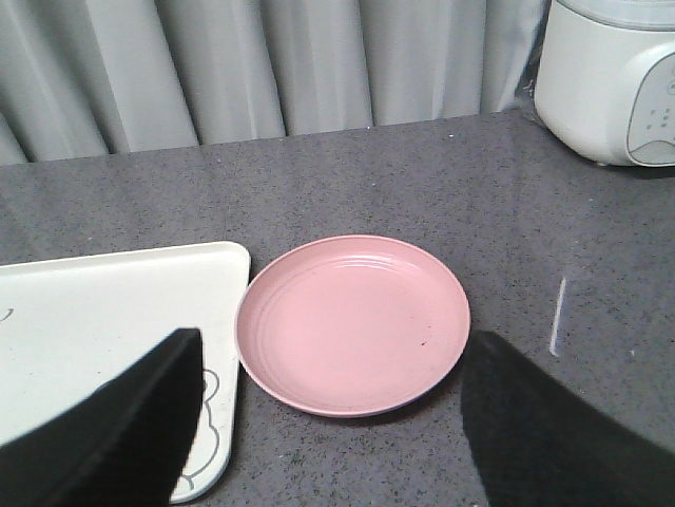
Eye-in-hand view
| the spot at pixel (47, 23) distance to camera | 65.3 centimeters. |
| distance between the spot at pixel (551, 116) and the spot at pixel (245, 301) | 44.5 centimeters. |
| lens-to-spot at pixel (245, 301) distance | 46.3 centimeters. |
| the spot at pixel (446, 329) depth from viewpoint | 43.6 centimeters. |
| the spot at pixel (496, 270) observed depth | 50.5 centimeters. |
